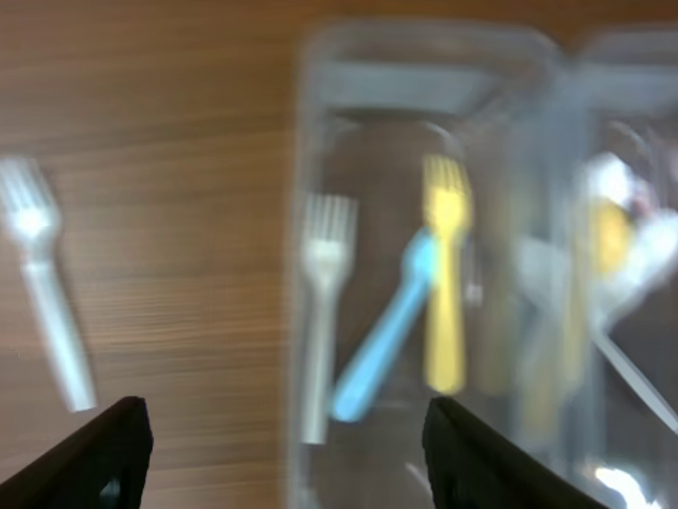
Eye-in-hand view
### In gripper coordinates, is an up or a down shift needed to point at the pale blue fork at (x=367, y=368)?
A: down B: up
A

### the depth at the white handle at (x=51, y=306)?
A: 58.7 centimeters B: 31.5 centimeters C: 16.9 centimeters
B

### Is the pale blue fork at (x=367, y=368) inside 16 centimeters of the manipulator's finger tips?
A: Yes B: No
B

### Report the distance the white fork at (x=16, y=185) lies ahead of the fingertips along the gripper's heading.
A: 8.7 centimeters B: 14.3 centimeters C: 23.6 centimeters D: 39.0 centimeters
C

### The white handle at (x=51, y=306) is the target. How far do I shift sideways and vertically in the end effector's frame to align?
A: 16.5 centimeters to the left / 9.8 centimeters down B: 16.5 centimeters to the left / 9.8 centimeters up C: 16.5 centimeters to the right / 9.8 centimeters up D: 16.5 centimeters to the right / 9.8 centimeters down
A

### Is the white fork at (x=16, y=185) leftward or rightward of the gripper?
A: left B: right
A

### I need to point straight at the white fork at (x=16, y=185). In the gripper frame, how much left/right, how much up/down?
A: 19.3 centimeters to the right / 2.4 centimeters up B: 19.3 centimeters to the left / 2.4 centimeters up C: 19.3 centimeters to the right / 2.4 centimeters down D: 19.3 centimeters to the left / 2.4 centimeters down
D

